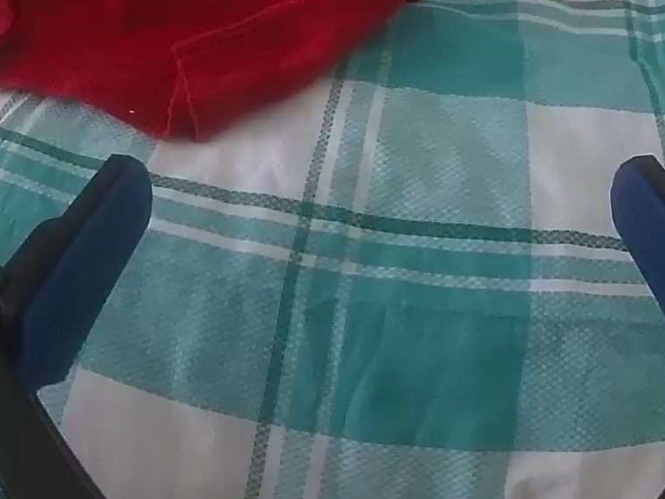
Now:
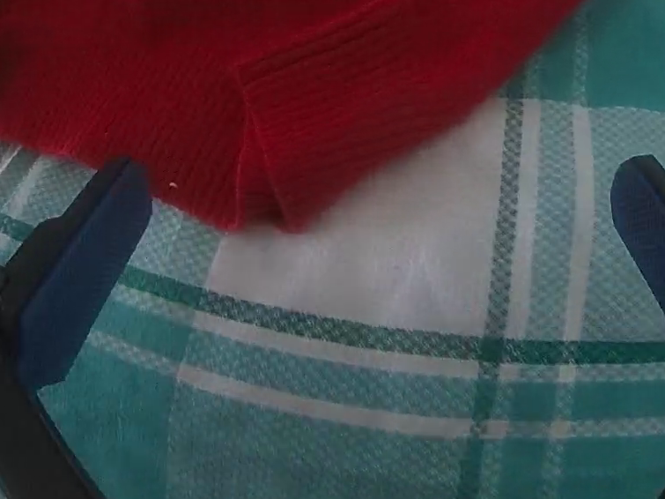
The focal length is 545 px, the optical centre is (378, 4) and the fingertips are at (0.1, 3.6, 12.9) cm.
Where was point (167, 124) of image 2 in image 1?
[131, 80]
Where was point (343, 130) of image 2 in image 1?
[233, 84]
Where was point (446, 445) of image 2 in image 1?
[275, 263]
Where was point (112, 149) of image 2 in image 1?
[94, 94]
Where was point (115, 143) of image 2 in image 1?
[96, 90]
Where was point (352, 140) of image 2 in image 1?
[238, 90]
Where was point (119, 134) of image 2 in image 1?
[99, 85]
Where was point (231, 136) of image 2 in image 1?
[168, 86]
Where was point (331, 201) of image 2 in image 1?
[224, 125]
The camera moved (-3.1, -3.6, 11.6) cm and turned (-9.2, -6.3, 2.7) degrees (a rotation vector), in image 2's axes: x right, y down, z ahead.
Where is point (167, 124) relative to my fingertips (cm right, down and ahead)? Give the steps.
Same point in image 1: (131, 80)
Lens distortion: large, but it has little effect on this depth
Without the rotation = (131, 80) rotated by (9.2, 6.3, -2.7) degrees = (204, 0)
Disparity in y = 0 - 124 = -124 px
Pixels from centre = 0 - 4 = -4 px
Depth = (focal length * move down - pixels from centre * move ahead) / disparity = (545 * (-3.6) - (-4) * 11.6) / (-124) = (-1962 - (-46.4)) / (-124) = -1915.6 / (-124) = 15.4 cm
Right of the camera: about -6.4 cm
Down from the camera: about 3.7 cm
From the fingertips = (right, down, depth) - fingertips = (-6.4, 3.7, 15.4) - (0.1, 3.6, 12.9) = (-6.5, 0.1, 2.5) cm
Is that point where the fingertips would close? no
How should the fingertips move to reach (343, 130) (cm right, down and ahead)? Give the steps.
Same point in image 1: (233, 84)
Lens distortion: small
Without the rotation = (233, 84) rotated by (9.2, 6.3, -2.7) degrees = (299, 0)
Disparity in y = 0 - 130 = -130 px
Pixels from centre = 0 - 4 = -4 px
Depth = (focal length * move down - pixels from centre * move ahead) / disparity = (545 * (-3.6) - (-4) * 11.6) / (-130) = (-1962 - (-46.4)) / (-130) = -1915.6 / (-130) = 14.7 cm
Right of the camera = (x - centre x) * depth / focal length = (343 - 378) * 14.7 / 545 = -0.9 cm
Down from the camera = (y - centre y) * depth / focal length = (130 - 4) * 14.7 / 545 = 3.4 cm
From the fingertips = (right, down, depth) - fingertips = (-0.9, 3.4, 14.7) - (0.1, 3.6, 12.9) = (-1.0, -0.2, 1.8) cm
Is that point where the fingertips would close? no
